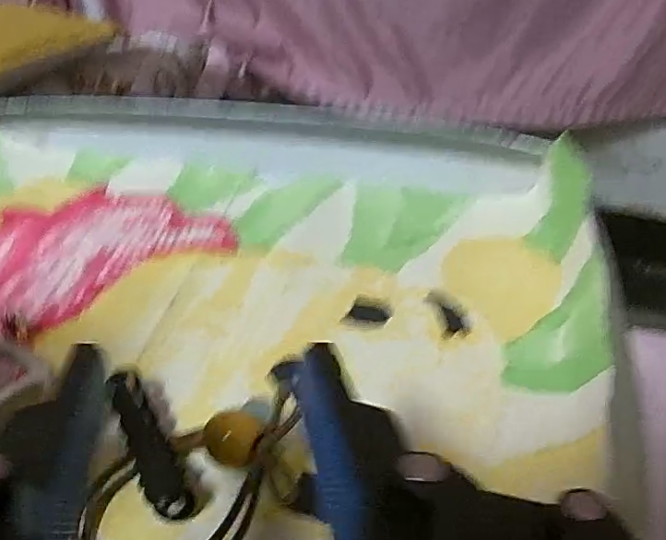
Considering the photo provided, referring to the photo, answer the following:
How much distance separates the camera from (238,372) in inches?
7.59

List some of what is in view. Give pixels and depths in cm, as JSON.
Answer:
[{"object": "amber bead", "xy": [231, 436], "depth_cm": 14.8}]

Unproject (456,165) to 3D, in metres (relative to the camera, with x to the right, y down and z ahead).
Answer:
(0.064, -0.051, 0.280)

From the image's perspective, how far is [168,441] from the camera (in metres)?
0.16

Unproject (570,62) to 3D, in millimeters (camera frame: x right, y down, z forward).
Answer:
(524, -413, 1072)

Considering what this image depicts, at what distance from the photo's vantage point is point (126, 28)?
4.051 ft

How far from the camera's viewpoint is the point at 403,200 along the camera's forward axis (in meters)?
0.28

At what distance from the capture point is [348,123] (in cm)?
28.8

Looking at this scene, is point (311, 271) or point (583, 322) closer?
point (583, 322)

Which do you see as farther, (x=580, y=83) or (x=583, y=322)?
(x=580, y=83)

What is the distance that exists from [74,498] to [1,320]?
0.533ft

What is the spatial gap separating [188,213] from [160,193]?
26 mm

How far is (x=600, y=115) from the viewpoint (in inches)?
44.09

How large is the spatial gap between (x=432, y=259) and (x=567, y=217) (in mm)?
64

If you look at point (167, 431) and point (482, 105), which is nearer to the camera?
point (167, 431)

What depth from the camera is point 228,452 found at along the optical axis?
0.486ft

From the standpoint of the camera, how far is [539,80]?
1.12 metres

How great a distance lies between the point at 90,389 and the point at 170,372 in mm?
96
